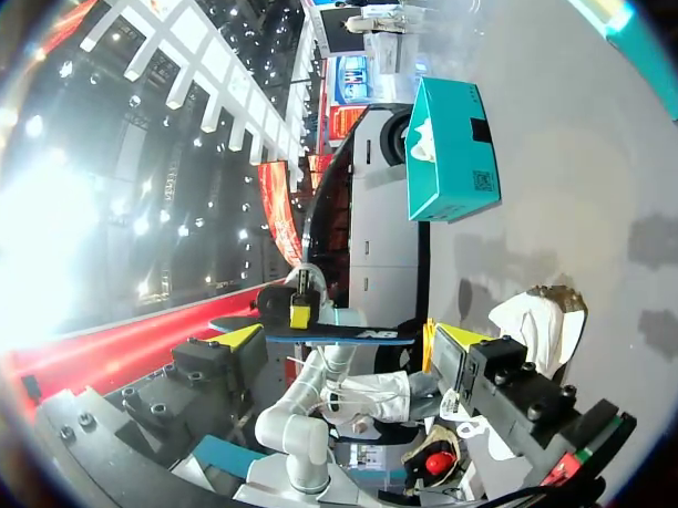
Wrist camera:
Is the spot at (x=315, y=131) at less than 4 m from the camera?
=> no
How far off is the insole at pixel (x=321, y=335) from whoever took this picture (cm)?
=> 26.7 cm from the camera.
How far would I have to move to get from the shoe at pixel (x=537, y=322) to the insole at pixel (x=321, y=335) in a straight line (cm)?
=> About 25.4 cm.
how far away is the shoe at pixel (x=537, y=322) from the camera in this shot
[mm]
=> 182 mm.
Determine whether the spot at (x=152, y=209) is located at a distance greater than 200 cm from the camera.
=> yes
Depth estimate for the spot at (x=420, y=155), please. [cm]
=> I'd say 65.5 cm.
